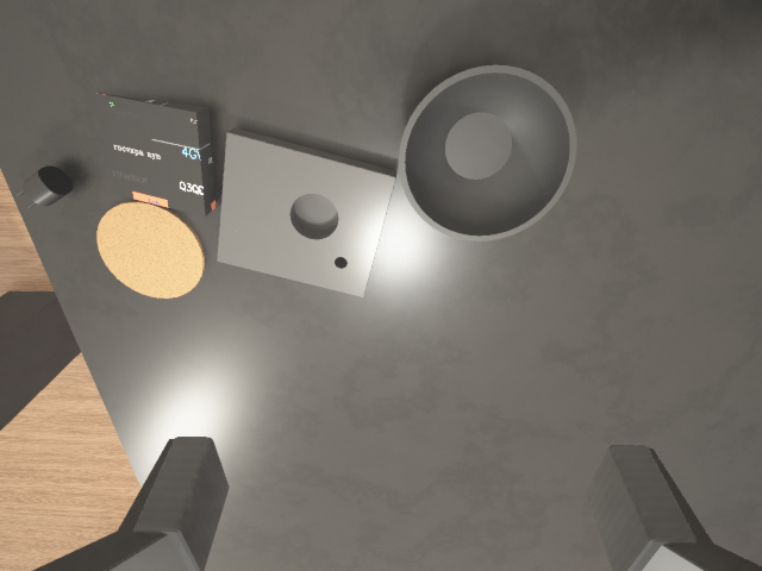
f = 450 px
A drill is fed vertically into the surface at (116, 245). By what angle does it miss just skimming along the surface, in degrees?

90 deg.

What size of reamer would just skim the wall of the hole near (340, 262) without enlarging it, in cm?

1.2 centimeters.

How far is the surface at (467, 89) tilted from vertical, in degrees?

39 deg.

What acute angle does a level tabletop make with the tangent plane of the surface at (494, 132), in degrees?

0 deg.

